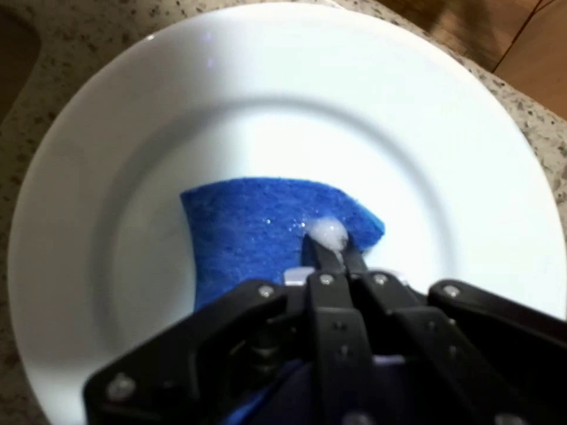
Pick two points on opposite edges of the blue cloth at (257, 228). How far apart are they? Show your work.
Physical span ≈ 6.9 cm
Endpoints: (193, 250), (353, 198)
Span in pixels = √((353 - 193)² + (250 - 198)²) = 168 px
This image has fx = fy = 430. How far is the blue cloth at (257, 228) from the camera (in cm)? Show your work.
Depth = focal length · physical span / span in pixels = 430 · 6.9 / 168 = 17.7 cm
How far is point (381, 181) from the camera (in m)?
0.179
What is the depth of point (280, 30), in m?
0.166
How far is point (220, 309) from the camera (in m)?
0.112
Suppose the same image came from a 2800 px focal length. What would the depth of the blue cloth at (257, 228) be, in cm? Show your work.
Depth = focal length · physical span / span in pixels = 2800 · 6.9 / 168 = 115.0 cm
